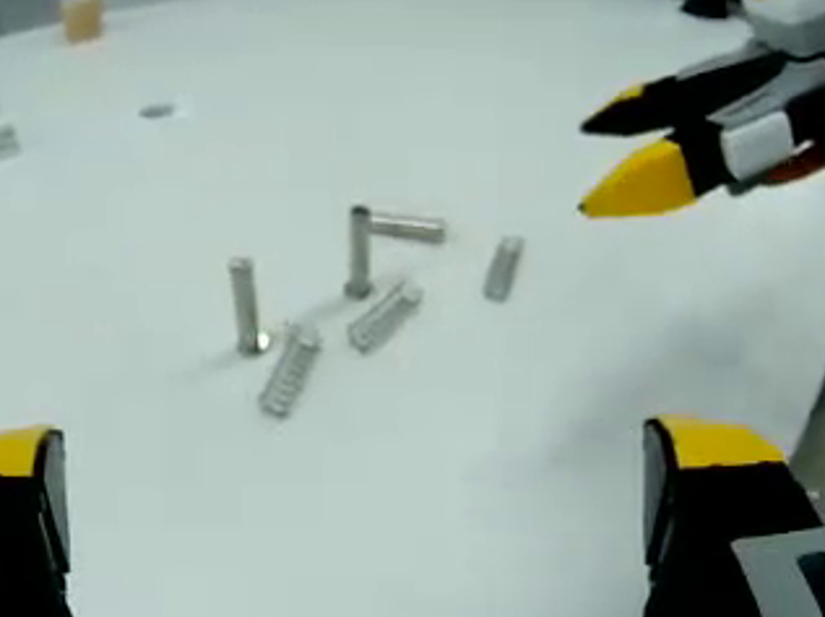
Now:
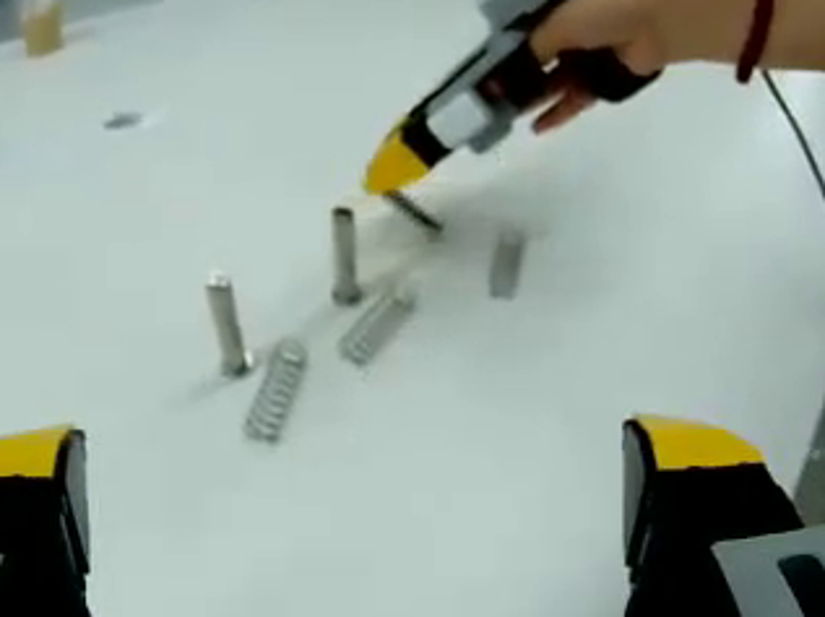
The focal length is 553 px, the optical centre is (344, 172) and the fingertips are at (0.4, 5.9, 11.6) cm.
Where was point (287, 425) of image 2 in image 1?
[297, 403]
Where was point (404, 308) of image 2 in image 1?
[410, 304]
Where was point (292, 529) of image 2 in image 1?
[293, 499]
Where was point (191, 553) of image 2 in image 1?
[195, 515]
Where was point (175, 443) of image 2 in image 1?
[186, 415]
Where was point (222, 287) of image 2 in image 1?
[243, 269]
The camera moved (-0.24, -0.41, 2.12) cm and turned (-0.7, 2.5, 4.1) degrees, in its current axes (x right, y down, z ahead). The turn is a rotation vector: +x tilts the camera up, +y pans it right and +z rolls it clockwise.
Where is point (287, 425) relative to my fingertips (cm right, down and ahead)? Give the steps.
Same point in image 1: (297, 403)
Lens distortion: too large to triangulate
Depth by eye: about 23.0 cm
Right of the camera: about -2.6 cm
Down from the camera: about 11.4 cm
From the fingertips = (right, down, depth) - fingertips = (-2.6, 11.4, 23.0) - (0.4, 5.9, 11.6) = (-3.0, 5.5, 11.4) cm
If I closed now, would that point be between the fingertips? no
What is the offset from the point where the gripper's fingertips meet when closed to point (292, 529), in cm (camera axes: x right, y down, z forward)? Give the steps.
Same point in image 1: (293, 499)
Lens distortion: too large to triangulate
Depth by eye: about 18.4 cm
Right of the camera: about -2.1 cm
Down from the camera: about 14.0 cm
From the fingertips = (right, down, depth) - fingertips = (-2.1, 14.0, 18.4) - (0.4, 5.9, 11.6) = (-2.5, 8.1, 6.8) cm
If I closed now, would that point be between the fingertips? no
